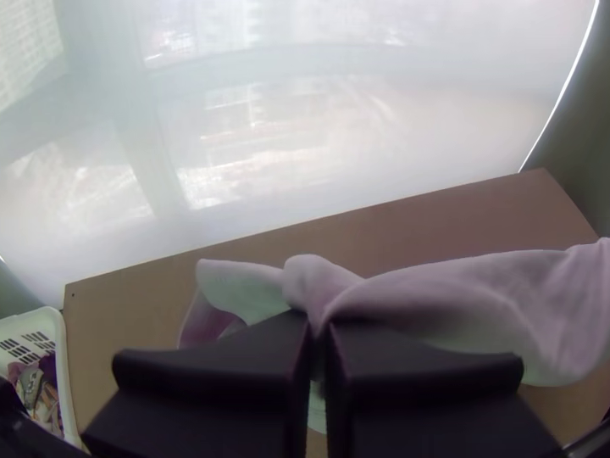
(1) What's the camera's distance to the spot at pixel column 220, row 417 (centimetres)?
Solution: Its depth is about 3.7 centimetres.
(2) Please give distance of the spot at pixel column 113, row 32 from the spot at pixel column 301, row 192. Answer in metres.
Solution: Approximately 0.583 metres.
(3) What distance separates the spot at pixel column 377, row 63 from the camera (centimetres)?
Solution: Looks like 52.7 centimetres.
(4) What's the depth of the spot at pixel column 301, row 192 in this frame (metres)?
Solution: 0.763 metres, roughly.
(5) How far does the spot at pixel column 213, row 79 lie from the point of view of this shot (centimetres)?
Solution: Around 46.2 centimetres.
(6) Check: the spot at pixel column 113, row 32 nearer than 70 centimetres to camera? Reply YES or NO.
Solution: YES
